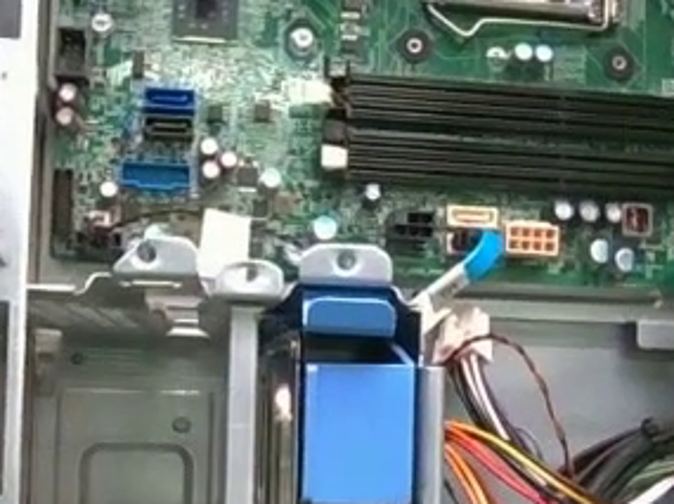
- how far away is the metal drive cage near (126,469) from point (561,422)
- 15.6 cm
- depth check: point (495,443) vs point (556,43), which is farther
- Point (556,43)
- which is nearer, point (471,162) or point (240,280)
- Point (240,280)
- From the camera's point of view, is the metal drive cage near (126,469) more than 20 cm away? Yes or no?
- Yes
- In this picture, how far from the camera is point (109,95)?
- 31.8 cm
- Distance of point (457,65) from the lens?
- 33.7 cm
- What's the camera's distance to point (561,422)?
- 33.5 cm
